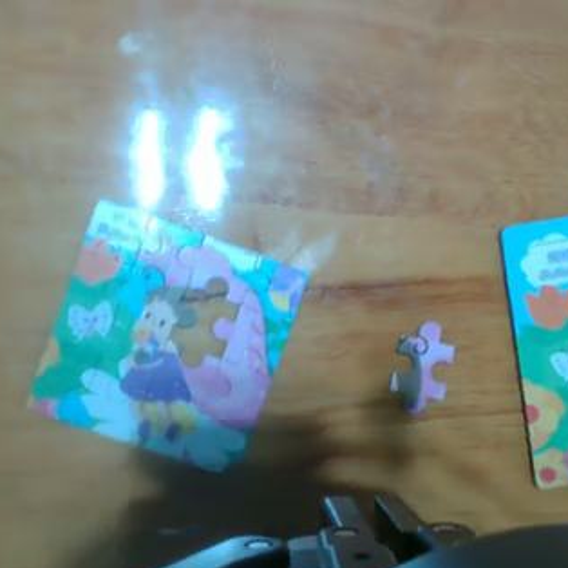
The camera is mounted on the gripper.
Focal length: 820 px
[INFO] the puzzle near (181, 304)_width: 12 cm
[INFO] viewer distance to the puzzle near (181, 304): 44 cm
